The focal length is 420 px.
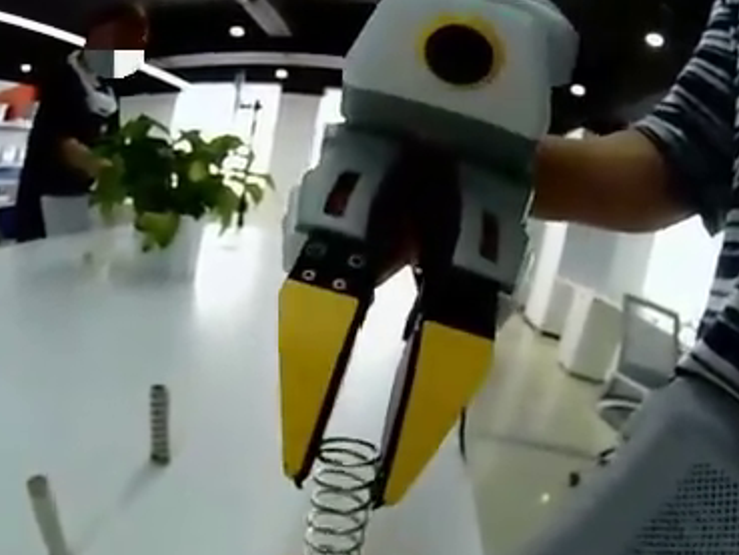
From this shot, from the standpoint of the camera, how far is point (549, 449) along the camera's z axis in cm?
218.6

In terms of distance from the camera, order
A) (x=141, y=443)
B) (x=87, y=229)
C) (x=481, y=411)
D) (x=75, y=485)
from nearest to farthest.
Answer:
(x=75, y=485) < (x=141, y=443) < (x=87, y=229) < (x=481, y=411)

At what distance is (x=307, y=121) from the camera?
4933 millimetres

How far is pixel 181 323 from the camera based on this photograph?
0.53 m

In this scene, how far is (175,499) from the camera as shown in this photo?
0.21 metres

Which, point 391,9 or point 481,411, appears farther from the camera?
point 481,411

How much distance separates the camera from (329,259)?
119mm

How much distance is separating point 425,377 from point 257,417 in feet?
0.90

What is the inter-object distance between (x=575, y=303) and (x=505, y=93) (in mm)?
4406

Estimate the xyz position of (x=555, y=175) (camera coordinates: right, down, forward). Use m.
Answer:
(0.131, -0.077, 0.276)

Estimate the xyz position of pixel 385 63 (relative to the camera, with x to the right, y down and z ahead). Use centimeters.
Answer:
(0.7, -7.7, 13.8)

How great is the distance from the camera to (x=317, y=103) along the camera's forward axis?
494.1 centimetres

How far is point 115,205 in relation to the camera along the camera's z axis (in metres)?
0.74

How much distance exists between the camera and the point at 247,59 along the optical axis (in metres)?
4.61

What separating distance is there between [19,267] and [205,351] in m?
0.64

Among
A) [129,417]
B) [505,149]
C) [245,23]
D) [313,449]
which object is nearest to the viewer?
[313,449]

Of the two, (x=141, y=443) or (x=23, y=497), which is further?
(x=141, y=443)

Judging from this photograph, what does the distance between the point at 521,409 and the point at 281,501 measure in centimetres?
278.0

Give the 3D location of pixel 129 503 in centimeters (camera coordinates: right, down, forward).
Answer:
(-14.5, 13.0, 19.8)

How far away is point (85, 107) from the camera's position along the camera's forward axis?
1.11 m

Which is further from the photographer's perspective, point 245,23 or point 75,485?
point 245,23

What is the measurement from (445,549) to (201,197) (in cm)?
72.3

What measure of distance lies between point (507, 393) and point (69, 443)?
305.5cm
